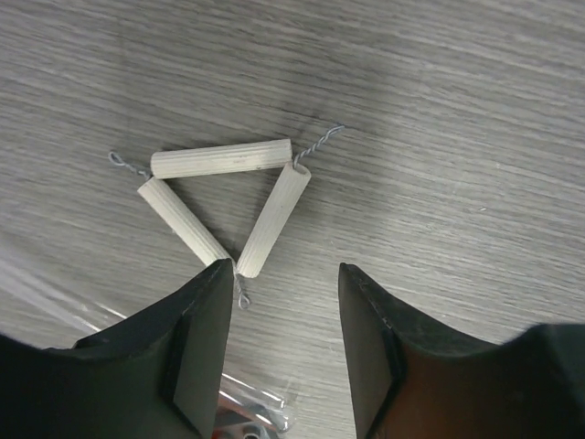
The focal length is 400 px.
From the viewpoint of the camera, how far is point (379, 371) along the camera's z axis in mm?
80

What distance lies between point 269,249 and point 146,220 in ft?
0.183

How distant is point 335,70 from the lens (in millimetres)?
146

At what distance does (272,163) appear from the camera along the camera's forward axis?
0.153 m

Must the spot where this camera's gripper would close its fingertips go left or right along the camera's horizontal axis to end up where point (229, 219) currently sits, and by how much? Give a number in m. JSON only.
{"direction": "left", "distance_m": 0.023}

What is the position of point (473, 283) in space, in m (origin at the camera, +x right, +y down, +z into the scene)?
(0.082, 0.029, 0.180)

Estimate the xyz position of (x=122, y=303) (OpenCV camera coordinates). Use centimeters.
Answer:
(-8.3, 4.1, 19.1)

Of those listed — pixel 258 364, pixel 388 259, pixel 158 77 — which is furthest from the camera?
pixel 258 364

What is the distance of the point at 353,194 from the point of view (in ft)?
0.541

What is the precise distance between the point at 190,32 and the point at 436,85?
92mm

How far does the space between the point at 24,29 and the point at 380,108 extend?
135 mm

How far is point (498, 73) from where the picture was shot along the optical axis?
14.4 centimetres

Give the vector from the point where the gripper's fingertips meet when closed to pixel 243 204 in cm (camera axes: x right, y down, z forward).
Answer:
(-1.7, -2.5, 1.9)

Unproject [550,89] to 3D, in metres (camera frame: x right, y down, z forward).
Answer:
(0.096, -0.048, 0.146)

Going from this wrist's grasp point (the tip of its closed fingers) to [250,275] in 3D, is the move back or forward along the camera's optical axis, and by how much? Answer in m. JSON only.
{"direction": "forward", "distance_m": 0.023}

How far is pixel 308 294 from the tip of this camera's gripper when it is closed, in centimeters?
4.2

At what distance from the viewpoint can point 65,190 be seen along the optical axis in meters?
0.168

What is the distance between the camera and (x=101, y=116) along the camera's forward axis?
15.5 cm

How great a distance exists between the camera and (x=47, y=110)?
155 millimetres

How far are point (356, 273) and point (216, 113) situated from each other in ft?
0.268

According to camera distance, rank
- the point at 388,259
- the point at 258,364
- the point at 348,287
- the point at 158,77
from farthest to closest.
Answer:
the point at 258,364, the point at 388,259, the point at 158,77, the point at 348,287

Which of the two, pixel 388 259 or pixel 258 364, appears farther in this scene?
pixel 258 364

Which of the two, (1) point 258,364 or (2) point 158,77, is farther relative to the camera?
(1) point 258,364

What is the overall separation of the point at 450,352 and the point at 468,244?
119 millimetres

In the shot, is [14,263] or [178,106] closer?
[178,106]

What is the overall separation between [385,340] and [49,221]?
16.2cm

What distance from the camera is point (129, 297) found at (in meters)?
0.190
